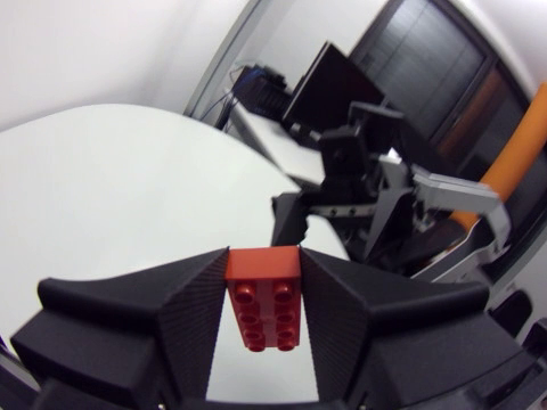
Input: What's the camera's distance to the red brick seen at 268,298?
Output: 10.6 cm
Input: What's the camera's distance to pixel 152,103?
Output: 96.7 cm
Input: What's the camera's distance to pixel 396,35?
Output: 177.0 cm
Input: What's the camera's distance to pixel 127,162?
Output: 53.2 cm
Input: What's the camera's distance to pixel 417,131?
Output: 149.5 cm
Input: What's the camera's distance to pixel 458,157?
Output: 219.7 cm
